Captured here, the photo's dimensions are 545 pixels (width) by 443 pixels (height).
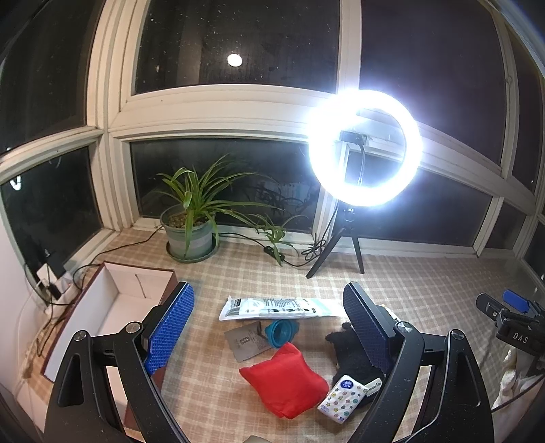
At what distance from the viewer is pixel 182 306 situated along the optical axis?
9.5 cm

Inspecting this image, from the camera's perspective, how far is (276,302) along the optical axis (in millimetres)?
403

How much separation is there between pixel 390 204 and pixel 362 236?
15.0cm

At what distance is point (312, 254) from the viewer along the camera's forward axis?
0.622 meters

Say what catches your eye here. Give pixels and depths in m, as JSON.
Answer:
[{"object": "grey card", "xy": [245, 344], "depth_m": 0.343}, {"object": "blue folding cup", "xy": [280, 332], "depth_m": 0.373}, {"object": "open dark-red box", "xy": [112, 313], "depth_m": 0.346}, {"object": "black fuzzy sock", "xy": [347, 354], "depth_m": 0.311}, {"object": "white flat packet", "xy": [279, 306], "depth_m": 0.377}, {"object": "red beanbag", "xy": [282, 381], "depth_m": 0.254}]

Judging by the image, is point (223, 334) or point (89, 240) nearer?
point (223, 334)

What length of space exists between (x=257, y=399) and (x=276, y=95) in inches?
24.51

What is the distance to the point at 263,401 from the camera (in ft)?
0.782

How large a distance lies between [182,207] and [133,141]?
0.297 m

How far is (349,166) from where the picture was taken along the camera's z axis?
55.3 cm

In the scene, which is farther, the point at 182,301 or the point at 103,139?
the point at 103,139

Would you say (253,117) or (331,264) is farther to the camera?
(331,264)

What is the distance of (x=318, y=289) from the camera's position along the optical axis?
1.627 feet

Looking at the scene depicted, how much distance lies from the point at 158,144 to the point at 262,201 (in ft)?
1.237

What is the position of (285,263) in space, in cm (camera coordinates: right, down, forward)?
(4.7, 10.3, 57.7)

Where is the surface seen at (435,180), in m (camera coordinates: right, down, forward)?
(0.584, -0.164, 0.548)

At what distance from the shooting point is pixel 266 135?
50.1 centimetres

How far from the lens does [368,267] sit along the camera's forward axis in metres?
0.581
